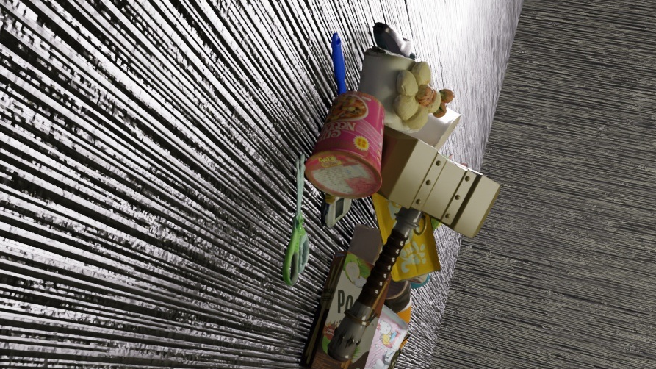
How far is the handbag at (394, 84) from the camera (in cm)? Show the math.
Edges: (361, 91), (439, 91)
True size across the line of sight ~ 11.6 cm
Apparent size = 439 - 361 = 78 px
Focal length ~ 670 px
Depth = focal length * true size / apparent size = 670 * 11.6 / 78 = 99.6 cm
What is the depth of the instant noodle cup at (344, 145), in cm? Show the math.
Edges: (349, 91), (349, 199)
True size across the line of sight ~ 13.5 cm
Apparent size = 199 - 91 = 108 px
Depth = focal length * true size / apparent size = 670 * 13.5 / 108 = 83.8 cm
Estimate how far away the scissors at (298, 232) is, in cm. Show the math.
Edges: (303, 155), (286, 285)
True size across the line of sight ~ 16.1 cm
Apparent size = sqrt((303 - 286)**2 + (285 - 155)**2) = 131 px
Depth = focal length * true size / apparent size = 670 * 16.1 / 131 = 82.3 cm
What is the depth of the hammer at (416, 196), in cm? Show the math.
Edges: (404, 134), (343, 362)
True size across the line of sight ~ 33.2 cm
Apparent size = sqrt((404 - 343)**2 + (362 - 134)**2) = 236 px
Depth = focal length * true size / apparent size = 670 * 33.2 / 236 = 94.3 cm
